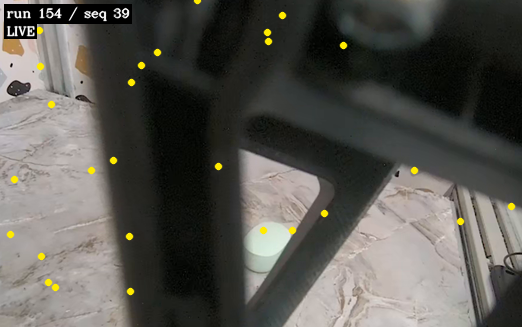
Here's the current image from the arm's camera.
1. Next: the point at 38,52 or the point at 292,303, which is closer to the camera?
point at 292,303
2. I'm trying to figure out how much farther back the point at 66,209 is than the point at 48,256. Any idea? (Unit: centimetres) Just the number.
6.6
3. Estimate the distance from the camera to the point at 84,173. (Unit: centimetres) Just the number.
51.5
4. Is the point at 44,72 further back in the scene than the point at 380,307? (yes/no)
yes
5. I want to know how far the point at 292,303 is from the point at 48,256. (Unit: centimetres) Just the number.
34.7
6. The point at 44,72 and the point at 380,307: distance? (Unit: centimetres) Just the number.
70.0
